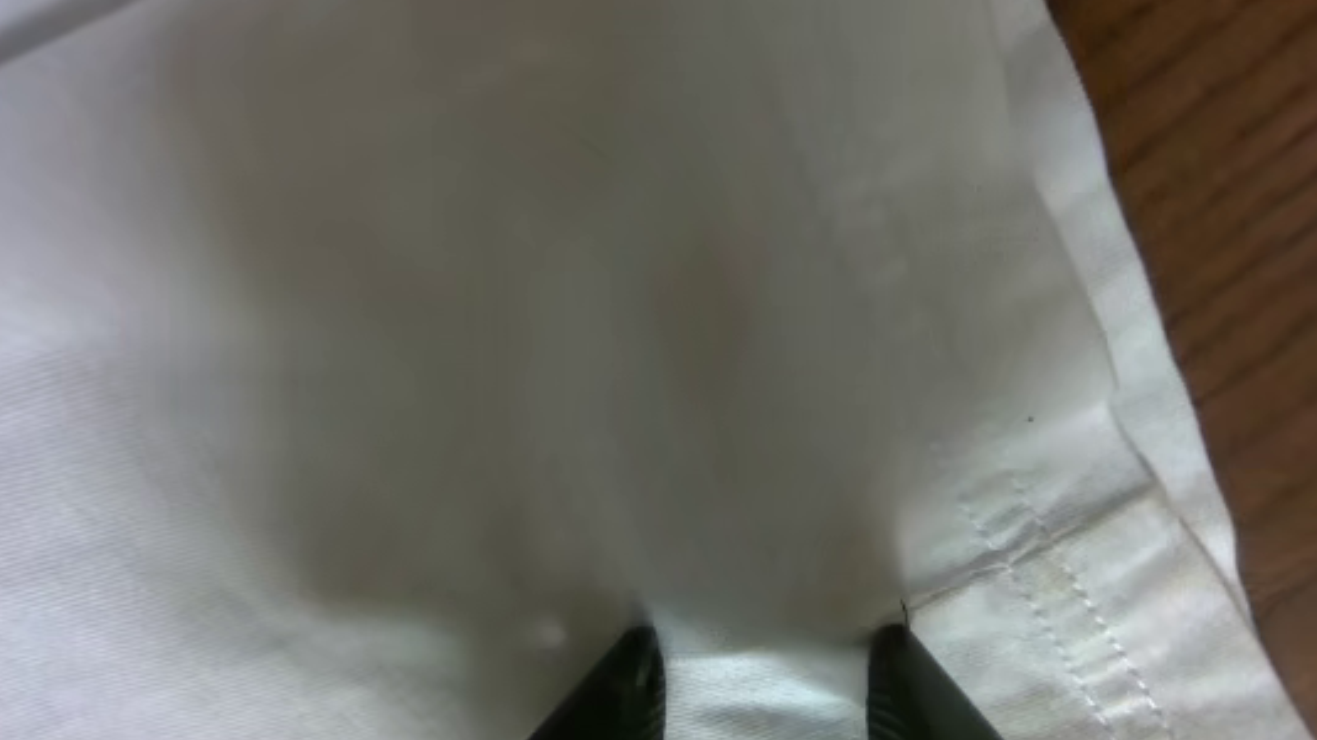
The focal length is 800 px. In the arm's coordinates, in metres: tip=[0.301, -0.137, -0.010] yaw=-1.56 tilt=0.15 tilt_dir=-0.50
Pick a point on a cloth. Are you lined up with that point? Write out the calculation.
Cloth: pixel (566, 292)
Spot straight below the gripper: (761, 673)
Error right in the picture ≈ -0.020 m
Error up in the picture ≈ 0.047 m
Picture right, in the arm's axes = (cos(yaw), sin(yaw)) = (cos(-1.56), sin(-1.56)) = (0.011, -1.000)
Picture up, in the arm's axes = (-sin(yaw), cos(yaw)) = (1.000, 0.011)
Move = error right · picture right + error up · picture up = -0.020 · (0.011, -1.000) + 0.047 · (1.000, 0.011) = (0.047, 0.021) m
Target = tip + move = (0.301, -0.137) + (0.047, 0.021) = (0.348, -0.116) m
Distance to move = √(0.047² + 0.021²) = 0.051 m
Lined up (within 0.02 m)? 0.051 ≥ 0.02, so no
